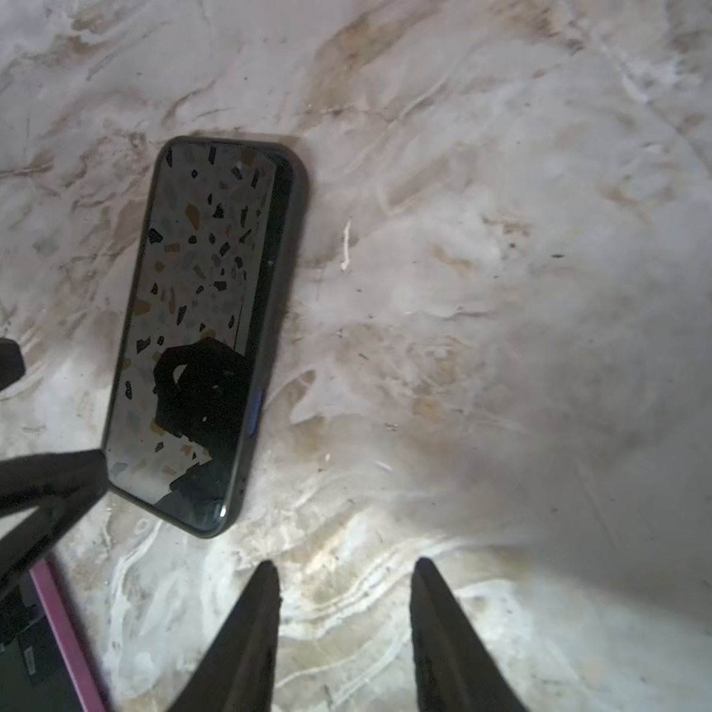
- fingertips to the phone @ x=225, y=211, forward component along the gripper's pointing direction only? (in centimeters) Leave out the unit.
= 10.8
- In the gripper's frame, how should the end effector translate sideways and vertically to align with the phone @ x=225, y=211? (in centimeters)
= left by 4.7, up by 6.2
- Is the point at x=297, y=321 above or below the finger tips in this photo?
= Above.
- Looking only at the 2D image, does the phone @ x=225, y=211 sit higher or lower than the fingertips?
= Higher.
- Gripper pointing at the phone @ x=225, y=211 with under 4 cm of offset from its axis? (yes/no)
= No.
